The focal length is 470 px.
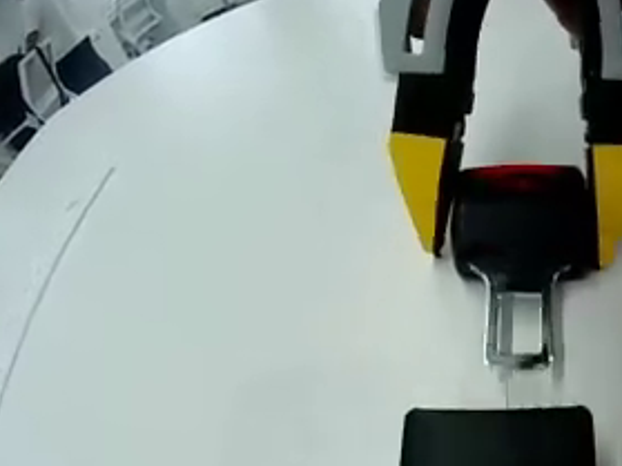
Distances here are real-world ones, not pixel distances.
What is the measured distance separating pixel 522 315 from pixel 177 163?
268mm

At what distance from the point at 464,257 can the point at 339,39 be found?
0.295 m

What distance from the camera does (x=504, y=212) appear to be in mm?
160

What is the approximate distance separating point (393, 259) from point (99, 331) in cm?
17.2

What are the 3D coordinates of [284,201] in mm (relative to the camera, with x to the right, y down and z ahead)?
(-14, -16, 246)

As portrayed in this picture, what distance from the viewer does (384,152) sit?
0.243 m

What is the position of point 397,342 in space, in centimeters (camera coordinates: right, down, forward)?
(3.1, 3.9, 16.2)

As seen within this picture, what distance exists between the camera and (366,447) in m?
0.140

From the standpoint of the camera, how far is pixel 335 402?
15.6 centimetres

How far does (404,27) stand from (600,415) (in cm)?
15.0

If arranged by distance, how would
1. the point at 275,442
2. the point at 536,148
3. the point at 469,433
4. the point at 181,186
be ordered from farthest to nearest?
the point at 181,186 > the point at 536,148 > the point at 275,442 > the point at 469,433

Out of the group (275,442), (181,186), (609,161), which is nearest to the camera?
(609,161)

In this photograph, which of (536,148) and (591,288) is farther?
(536,148)

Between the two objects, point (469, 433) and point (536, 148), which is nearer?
point (469, 433)

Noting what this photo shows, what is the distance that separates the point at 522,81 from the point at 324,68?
15.5 cm

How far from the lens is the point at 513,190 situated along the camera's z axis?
16.2cm

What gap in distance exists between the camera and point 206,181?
29.6 cm

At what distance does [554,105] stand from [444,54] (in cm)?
10.7

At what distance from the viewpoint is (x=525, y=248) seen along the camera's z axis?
0.152 m

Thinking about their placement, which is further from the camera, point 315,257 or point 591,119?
point 315,257

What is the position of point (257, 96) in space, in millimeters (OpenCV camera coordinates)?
(-48, -106, 359)

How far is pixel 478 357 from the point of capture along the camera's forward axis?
5.71 inches

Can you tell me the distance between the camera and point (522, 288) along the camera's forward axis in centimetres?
14.8
